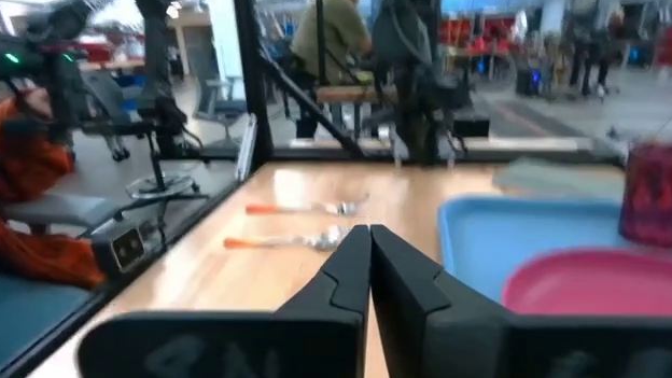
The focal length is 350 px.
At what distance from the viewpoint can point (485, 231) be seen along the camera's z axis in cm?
46.5

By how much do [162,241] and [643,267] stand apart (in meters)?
0.542

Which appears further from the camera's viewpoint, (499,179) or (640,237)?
(499,179)

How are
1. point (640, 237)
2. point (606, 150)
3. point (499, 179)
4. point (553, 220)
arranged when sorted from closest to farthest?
1. point (640, 237)
2. point (553, 220)
3. point (499, 179)
4. point (606, 150)

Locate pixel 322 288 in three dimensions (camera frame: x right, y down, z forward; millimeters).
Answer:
(-3, 19, 68)

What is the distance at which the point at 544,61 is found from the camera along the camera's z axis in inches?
177.44

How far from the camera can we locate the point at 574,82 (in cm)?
451.2

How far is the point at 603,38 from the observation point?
4.292 metres

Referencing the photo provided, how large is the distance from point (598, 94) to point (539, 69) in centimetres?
82.8

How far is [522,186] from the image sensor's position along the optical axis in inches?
23.39

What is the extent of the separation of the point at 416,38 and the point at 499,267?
0.951 feet

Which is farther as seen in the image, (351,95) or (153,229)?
(351,95)

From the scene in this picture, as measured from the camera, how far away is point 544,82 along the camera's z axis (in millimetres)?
4582

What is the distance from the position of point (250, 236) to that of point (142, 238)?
131 millimetres

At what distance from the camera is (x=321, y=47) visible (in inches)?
76.14

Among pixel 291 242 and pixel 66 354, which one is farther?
pixel 291 242

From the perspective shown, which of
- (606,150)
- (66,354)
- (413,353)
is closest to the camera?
(413,353)

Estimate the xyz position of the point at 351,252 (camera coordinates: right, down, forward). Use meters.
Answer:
(0.004, 0.016, 0.086)

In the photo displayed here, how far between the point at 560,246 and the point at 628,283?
98 millimetres

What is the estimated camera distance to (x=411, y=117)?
492mm

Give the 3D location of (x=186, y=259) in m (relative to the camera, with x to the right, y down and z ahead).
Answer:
(-0.185, 0.087, 0.433)

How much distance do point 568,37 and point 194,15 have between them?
15.343ft

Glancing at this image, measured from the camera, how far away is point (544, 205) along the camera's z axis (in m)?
0.500
